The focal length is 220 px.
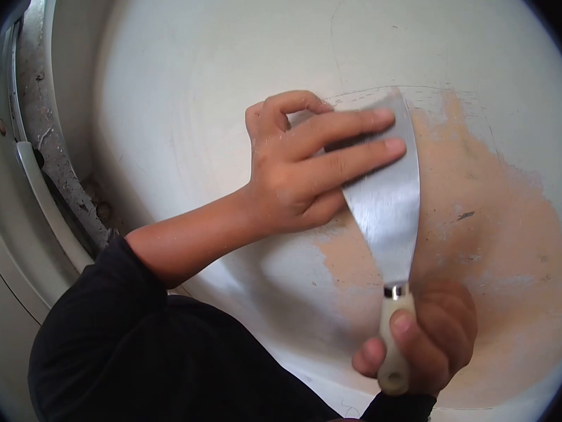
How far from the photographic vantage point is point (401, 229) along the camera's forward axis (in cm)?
11.8

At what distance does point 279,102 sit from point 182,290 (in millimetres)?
1304

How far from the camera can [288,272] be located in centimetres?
34.4

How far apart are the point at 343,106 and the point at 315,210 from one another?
8.3 centimetres

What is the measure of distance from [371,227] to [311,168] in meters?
0.054

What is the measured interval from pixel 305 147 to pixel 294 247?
7.20 inches

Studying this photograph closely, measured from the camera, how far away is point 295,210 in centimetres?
15.9

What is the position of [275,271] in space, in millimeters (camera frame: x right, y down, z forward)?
(-9, 107, 371)

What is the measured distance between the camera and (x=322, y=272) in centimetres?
29.7

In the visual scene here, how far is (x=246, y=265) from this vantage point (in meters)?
0.420

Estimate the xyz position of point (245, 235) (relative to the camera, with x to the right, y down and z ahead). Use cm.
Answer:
(-3.5, 2.3, 20.8)

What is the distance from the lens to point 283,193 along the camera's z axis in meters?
0.144

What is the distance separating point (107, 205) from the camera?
3.413 ft

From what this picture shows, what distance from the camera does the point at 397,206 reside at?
12.1 centimetres

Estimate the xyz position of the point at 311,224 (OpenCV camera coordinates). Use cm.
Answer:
(2.3, 1.0, 16.7)

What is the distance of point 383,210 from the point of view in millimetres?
127
